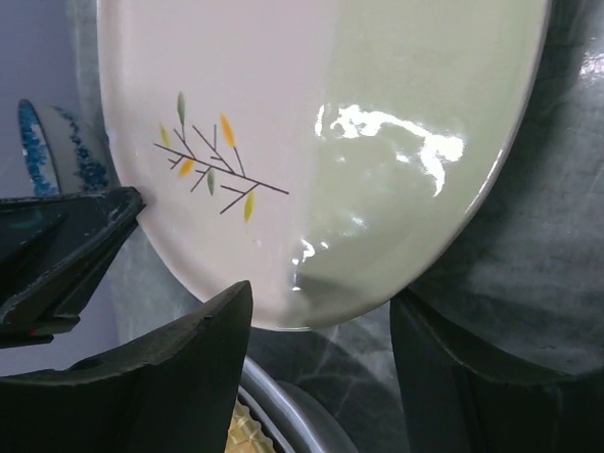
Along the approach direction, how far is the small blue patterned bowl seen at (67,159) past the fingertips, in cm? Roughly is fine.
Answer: 15
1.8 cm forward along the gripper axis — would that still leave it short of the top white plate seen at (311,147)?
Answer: Yep
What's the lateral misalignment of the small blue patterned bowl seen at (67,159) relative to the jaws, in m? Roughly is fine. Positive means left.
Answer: +0.19
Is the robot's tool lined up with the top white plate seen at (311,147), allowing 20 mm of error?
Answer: Nope
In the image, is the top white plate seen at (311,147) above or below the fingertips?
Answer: Above
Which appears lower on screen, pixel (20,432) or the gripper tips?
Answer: Pixel (20,432)
